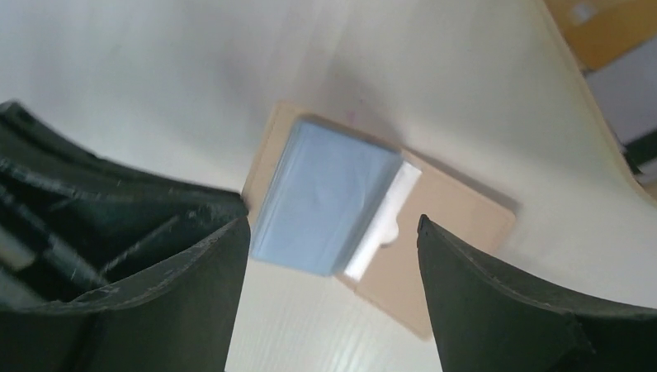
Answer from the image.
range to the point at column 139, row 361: 6.6 centimeters
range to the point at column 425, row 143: 21.3 centimeters
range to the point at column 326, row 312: 26.7 centimeters
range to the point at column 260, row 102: 25.8 centimeters
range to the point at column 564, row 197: 18.6 centimeters
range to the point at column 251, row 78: 25.8 centimeters
